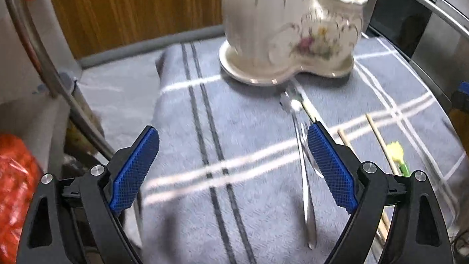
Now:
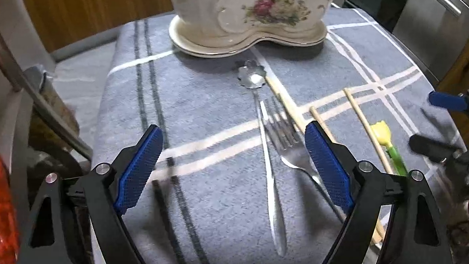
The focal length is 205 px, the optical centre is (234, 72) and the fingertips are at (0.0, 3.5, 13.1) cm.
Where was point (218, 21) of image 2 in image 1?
[269, 56]
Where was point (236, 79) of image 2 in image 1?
[278, 103]
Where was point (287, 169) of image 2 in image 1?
[319, 179]
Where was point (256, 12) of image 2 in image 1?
[299, 48]
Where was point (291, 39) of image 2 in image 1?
[324, 70]
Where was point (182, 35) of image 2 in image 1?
[233, 63]
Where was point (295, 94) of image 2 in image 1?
[326, 118]
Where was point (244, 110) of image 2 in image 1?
[285, 130]
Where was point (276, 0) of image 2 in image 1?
[315, 38]
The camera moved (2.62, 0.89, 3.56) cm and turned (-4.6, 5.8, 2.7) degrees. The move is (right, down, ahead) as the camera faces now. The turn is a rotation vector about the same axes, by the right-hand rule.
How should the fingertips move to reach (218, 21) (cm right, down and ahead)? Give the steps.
Match in image 1: (269, 56)
Lens distortion: small
With the camera's turn undone = (269, 56) rotated by (4.6, -5.8, -2.7) degrees = (247, 38)
Disparity in x = 247 - 218 = 29 px
Pixels from centre = 247 - 234 = 13 px
Depth = (focal length * move right - pixels from centre * move ahead) / disparity = (205 * 2.62 - 13 * 3.56) / 29 = (537.1 - 46.28) / 29 = 490.82 / 29 = 16.9 cm
Right of the camera = (x - centre x) * depth / focal length = (218 - 234) * 16.9 / 205 = -1.3 cm
Down from the camera = (y - centre y) * depth / focal length = (21 - 72) * 16.9 / 205 = -4.2 cm
Offset = (right, down, depth) - fingertips = (-1.3, -4.2, 16.9) - (0.0, 3.5, 13.1) = (-1.3, -7.7, 3.8) cm
Between the fingers? no
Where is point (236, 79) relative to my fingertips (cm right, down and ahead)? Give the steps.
Match in image 1: (278, 103)
Lens distortion: too large to triangulate
Estimated depth ~ 20.1 cm
Right of the camera = (x - centre x) * depth / focal length = (236 - 234) * 20.1 / 205 = 0.2 cm
Down from the camera = (y - centre y) * depth / focal length = (79 - 72) * 20.1 / 205 = 0.7 cm
Offset = (right, down, depth) - fingertips = (0.2, 0.7, 20.1) - (0.0, 3.5, 13.1) = (0.2, -2.8, 7.0) cm
Between the fingers? no
